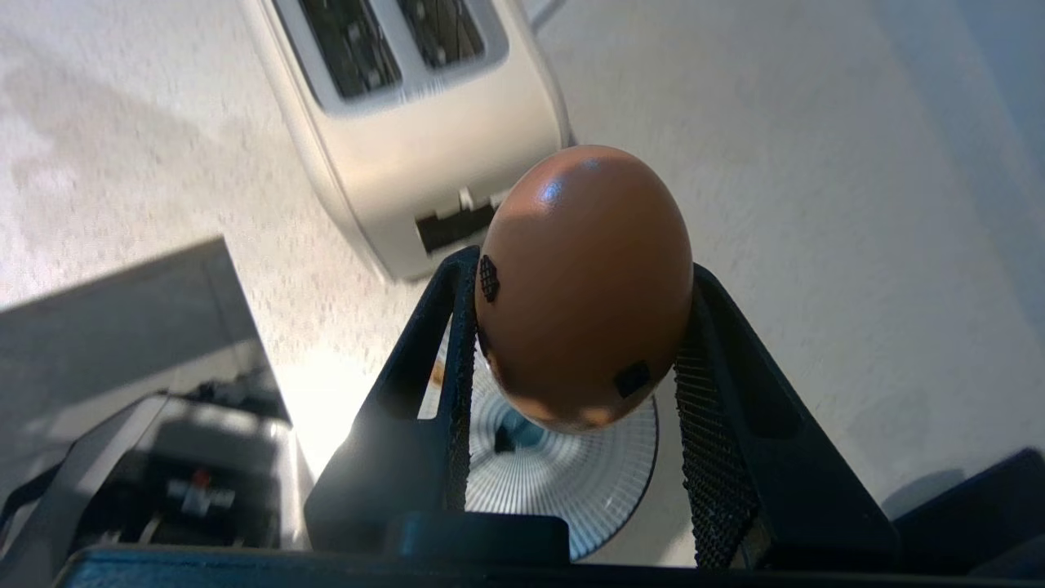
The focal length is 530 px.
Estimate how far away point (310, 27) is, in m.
0.244
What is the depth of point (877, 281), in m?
0.450
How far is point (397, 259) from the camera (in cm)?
30.0
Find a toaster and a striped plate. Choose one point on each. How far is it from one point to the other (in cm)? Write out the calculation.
Toaster: pixel (408, 107), depth ≈ 23.7 cm
Striped plate: pixel (556, 474), depth ≈ 37.8 cm
Difference in the image plane ≈ 22.6 cm
Depth difference = 37.8 - 23.7 = 14.1 cm
Distance = √(difference in the image plane² + depth difference²) = √(22.6² + 14.1²) = 26.6 cm
